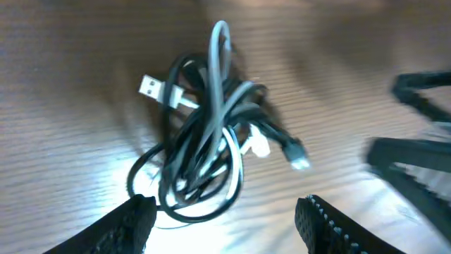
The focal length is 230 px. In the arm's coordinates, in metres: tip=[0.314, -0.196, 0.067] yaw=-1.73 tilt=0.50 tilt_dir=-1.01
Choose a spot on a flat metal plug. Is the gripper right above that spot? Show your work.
Flat metal plug: pixel (156, 90)
Going straight down, the gripper lands at: (192, 168)
Offset right in the picture: about -0.019 m
Offset up in the picture: about 0.050 m
Picture right, in the arm's axes = (cos(yaw), sin(yaw)) = (cos(-1.73), sin(-1.73)) = (-0.159, -0.987)
Picture up, in the arm's axes = (-sin(yaw), cos(yaw)) = (0.987, -0.159)
Move = offset right * picture right + offset up * picture up = -0.019 * (-0.159, -0.987) + 0.050 * (0.987, -0.159) = (0.052, 0.011) m
Target = tip + move = (0.314, -0.196) + (0.052, 0.011) = (0.366, -0.185) m
Length of the move = sqrt(0.052^2 + 0.011^2) = 0.053 m
Lined up (within 0.02 m)? 0.053 >= 0.02, so no
